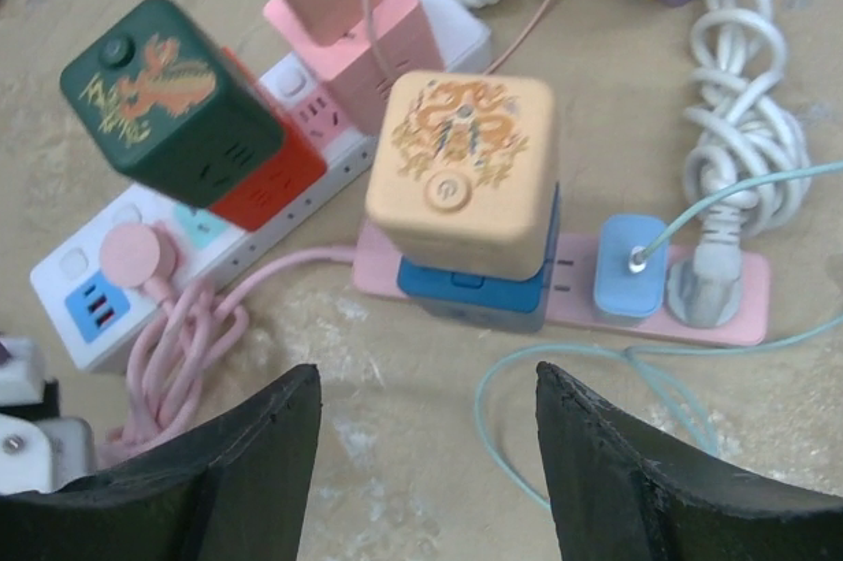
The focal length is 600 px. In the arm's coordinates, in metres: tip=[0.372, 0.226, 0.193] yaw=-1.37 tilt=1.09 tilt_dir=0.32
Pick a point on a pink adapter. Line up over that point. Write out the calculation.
Pink adapter: pixel (357, 34)
Spot straight below the gripper: (507, 412)
Offset right in the picture ≈ -0.050 m
Offset up in the picture ≈ 0.165 m
Picture right, in the arm's axes = (cos(yaw), sin(yaw)) = (cos(-1.37), sin(-1.37)) = (0.199, -0.980)
Picture up, in the arm's axes = (-sin(yaw), cos(yaw)) = (0.980, 0.199)
Move = offset right · picture right + offset up · picture up = -0.050 · (0.199, -0.980) + 0.165 · (0.980, 0.199) = (0.152, 0.082) m
Target = tip + move = (0.372, 0.226) + (0.152, 0.082) = (0.524, 0.308) m
Distance to move = √(0.152² + 0.082²) = 0.173 m
Already lined up (within 0.02 m)? 0.173 ≥ 0.02, so no
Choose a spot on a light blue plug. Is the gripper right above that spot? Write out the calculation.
Light blue plug: pixel (630, 263)
Spot straight below the gripper: (507, 412)
Offset right in the picture ≈ 0.060 m
Offset up in the picture ≈ 0.052 m
Picture right, in the arm's axes = (cos(yaw), sin(yaw)) = (cos(-1.37), sin(-1.37)) = (0.199, -0.980)
Picture up, in the arm's axes = (-sin(yaw), cos(yaw)) = (0.980, 0.199)
Move = offset right · picture right + offset up · picture up = 0.060 · (0.199, -0.980) + 0.052 · (0.980, 0.199) = (0.063, -0.048) m
Target = tip + move = (0.372, 0.226) + (0.063, -0.048) = (0.435, 0.178) m
Distance to move = √(0.063² + (-0.048)²) = 0.079 m
Lined up (within 0.02 m)? 0.079 ≥ 0.02, so no
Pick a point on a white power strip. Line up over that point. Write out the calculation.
White power strip: pixel (103, 283)
Spot straight below the gripper: (507, 412)
Offset right in the picture ≈ -0.226 m
Offset up in the picture ≈ 0.075 m
Picture right, in the arm's axes = (cos(yaw), sin(yaw)) = (cos(-1.37), sin(-1.37)) = (0.199, -0.980)
Picture up, in the arm's axes = (-sin(yaw), cos(yaw)) = (0.980, 0.199)
Move = offset right · picture right + offset up · picture up = -0.226 · (0.199, -0.980) + 0.075 · (0.980, 0.199) = (0.029, 0.236) m
Target = tip + move = (0.372, 0.226) + (0.029, 0.236) = (0.401, 0.462) m
Distance to move = √(0.029² + 0.236²) = 0.238 m
Already lined up (within 0.02 m)? 0.238 ≥ 0.02, so no
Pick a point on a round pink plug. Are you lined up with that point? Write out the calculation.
Round pink plug: pixel (132, 252)
Spot straight below the gripper: (507, 412)
Offset right in the picture ≈ -0.192 m
Offset up in the picture ≈ 0.085 m
Picture right, in the arm's axes = (cos(yaw), sin(yaw)) = (cos(-1.37), sin(-1.37)) = (0.199, -0.980)
Picture up, in the arm's axes = (-sin(yaw), cos(yaw)) = (0.980, 0.199)
Move = offset right · picture right + offset up · picture up = -0.192 · (0.199, -0.980) + 0.085 · (0.980, 0.199) = (0.045, 0.205) m
Target = tip + move = (0.372, 0.226) + (0.045, 0.205) = (0.417, 0.431) m
Distance to move = √(0.045² + 0.205²) = 0.210 m
Lined up (within 0.02 m)? 0.210 ≥ 0.02, so no
